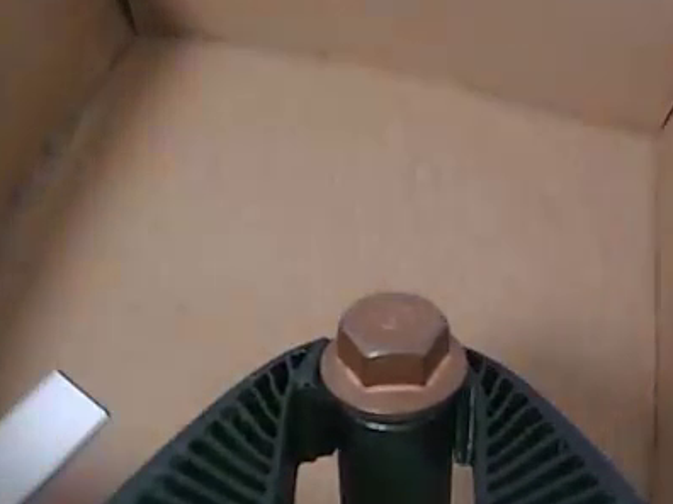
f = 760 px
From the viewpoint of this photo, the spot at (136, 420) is 20.8 cm away.
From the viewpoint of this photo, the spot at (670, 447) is 19.6 cm away.
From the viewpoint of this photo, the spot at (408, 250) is 23.8 cm away.
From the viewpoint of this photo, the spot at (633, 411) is 21.1 cm away.
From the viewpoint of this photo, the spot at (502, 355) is 22.0 cm away.
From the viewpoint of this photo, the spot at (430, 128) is 26.3 cm away.
